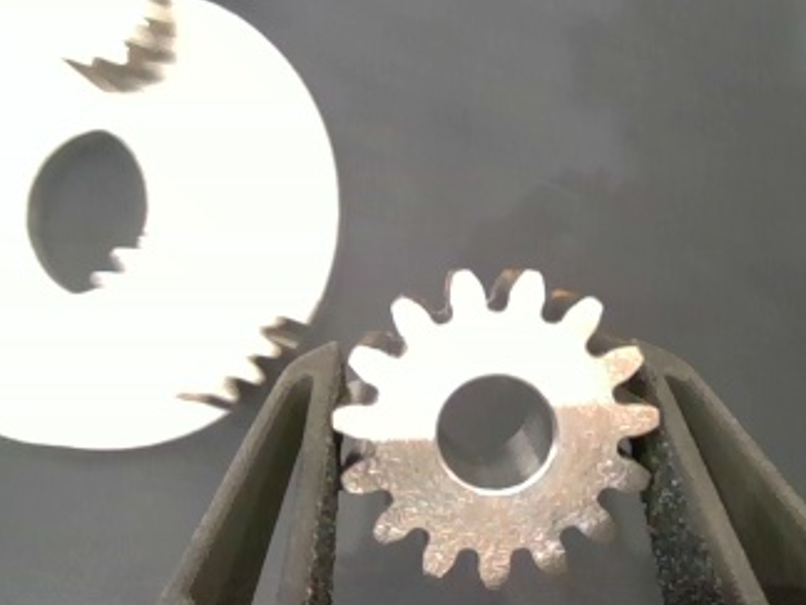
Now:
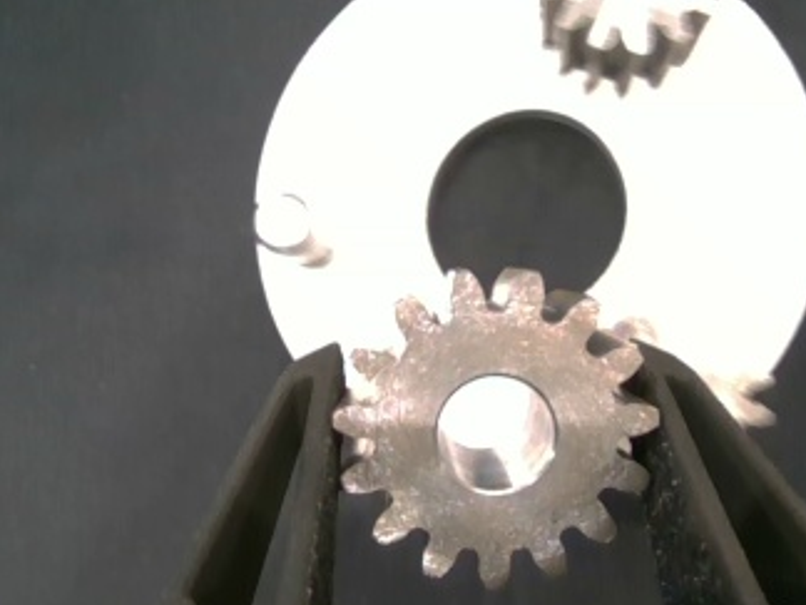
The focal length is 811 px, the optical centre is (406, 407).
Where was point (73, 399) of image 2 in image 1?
out of view
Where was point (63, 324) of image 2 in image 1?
out of view
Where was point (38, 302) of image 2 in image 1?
out of view
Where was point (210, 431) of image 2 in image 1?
out of view
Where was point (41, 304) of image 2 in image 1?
out of view
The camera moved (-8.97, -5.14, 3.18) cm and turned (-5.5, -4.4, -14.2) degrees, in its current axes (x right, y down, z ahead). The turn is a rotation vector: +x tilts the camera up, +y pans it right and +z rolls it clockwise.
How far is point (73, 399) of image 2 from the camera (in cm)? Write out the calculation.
Match in image 1: out of view, so can't triangulate
Estimated depth ≈ 23.1 cm
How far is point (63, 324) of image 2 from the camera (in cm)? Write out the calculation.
Match in image 1: out of view, so can't triangulate
Estimated depth ≈ 23.0 cm
